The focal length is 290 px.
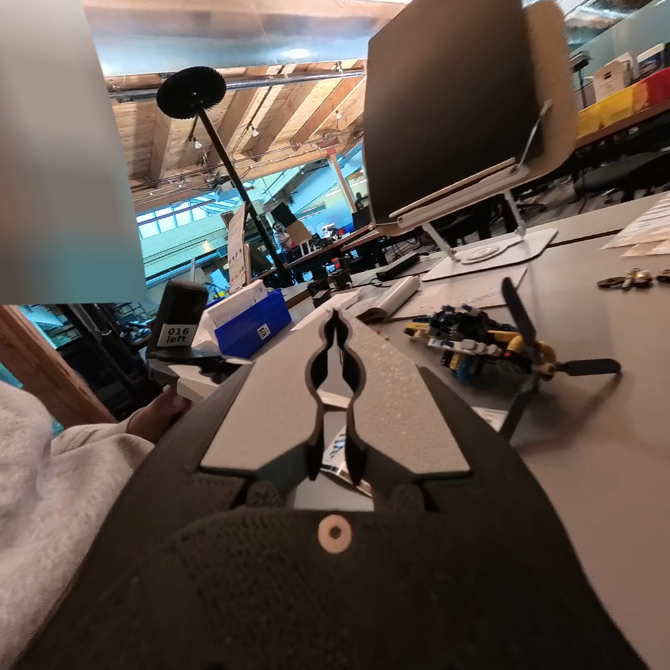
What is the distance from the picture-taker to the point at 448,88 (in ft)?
1.584

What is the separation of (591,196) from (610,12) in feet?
14.071

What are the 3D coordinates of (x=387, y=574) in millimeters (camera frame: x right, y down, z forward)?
(8, 38, 45)

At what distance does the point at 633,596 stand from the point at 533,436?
0.088 m

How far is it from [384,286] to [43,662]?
2.290ft

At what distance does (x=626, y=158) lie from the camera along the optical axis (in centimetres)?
183.5

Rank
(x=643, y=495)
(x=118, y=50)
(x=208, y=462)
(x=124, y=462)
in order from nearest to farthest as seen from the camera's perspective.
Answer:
(x=208, y=462), (x=643, y=495), (x=124, y=462), (x=118, y=50)

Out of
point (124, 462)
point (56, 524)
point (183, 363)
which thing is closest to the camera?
point (56, 524)

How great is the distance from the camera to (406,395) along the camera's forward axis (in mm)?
83

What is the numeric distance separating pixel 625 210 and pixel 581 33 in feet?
24.957

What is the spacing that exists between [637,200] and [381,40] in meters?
0.586

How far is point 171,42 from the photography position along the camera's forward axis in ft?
7.215

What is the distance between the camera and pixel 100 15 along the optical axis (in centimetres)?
195.0

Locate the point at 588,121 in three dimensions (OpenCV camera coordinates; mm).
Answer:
(1090, -919, 1234)

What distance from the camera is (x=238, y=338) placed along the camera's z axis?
674 millimetres

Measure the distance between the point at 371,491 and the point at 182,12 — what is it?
353.5 centimetres

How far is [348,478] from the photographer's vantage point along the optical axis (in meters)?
0.228

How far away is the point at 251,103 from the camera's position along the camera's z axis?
4546 mm

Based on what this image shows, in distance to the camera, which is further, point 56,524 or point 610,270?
point 610,270

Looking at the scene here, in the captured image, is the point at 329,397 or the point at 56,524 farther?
the point at 329,397

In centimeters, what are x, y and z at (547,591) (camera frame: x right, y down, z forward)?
(3.2, 3.9, 4.3)

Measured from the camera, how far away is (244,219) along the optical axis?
147.3cm

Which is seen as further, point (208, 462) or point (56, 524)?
point (56, 524)
